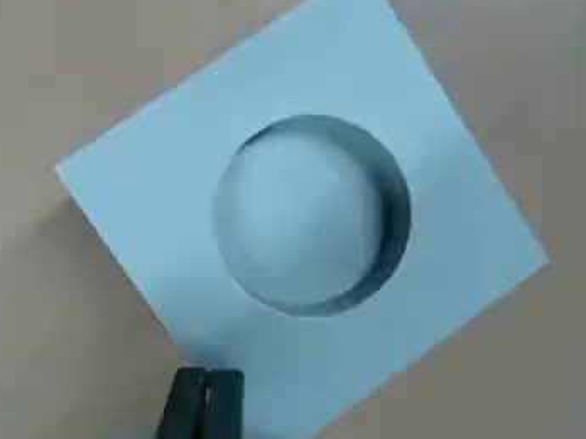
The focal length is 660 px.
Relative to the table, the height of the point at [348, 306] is 3.1 in.
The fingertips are 3.4 in off the table.
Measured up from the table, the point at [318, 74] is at 3.2 in.
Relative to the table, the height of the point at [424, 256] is 3.2 in.
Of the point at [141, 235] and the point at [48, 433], the point at [141, 235] is higher.
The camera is 9.4 in above the table.
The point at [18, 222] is 0.0 in above the table.
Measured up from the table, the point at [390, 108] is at 3.2 in.
